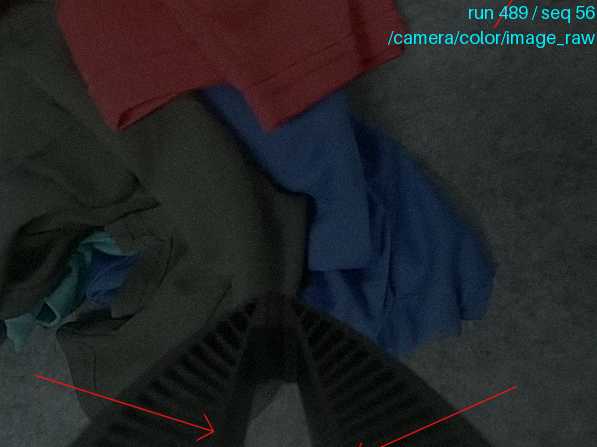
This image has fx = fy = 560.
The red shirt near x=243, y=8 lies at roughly 0.225 m from the camera.
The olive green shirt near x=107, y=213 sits 0.240 m from the camera.
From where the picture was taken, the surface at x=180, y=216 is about 0.221 m away.
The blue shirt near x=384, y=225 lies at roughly 0.251 m from the camera.
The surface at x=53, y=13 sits 0.256 m from the camera.
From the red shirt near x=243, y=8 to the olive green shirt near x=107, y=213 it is 0.103 m.
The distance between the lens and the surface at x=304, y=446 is 0.285 m.
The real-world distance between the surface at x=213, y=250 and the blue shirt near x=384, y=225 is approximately 0.078 m.
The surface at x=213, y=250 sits 0.223 m from the camera.
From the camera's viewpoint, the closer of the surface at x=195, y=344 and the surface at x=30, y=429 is the surface at x=195, y=344.
